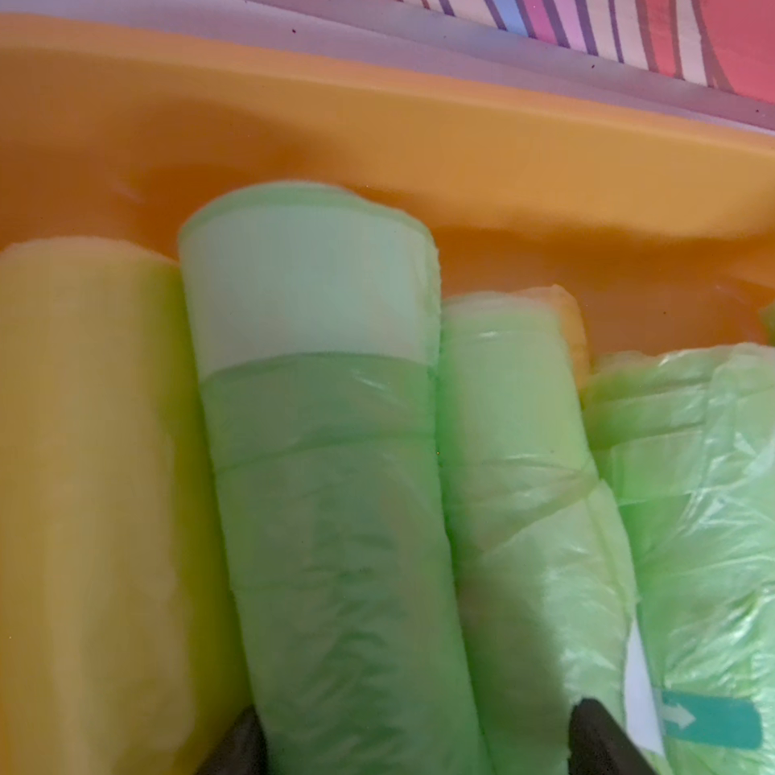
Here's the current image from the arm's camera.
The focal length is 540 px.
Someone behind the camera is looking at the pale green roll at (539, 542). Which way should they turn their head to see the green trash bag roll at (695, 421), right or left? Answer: Right.
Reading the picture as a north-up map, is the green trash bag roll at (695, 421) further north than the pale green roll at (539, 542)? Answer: Yes.
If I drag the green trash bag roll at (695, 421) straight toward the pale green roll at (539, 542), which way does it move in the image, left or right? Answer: Left.
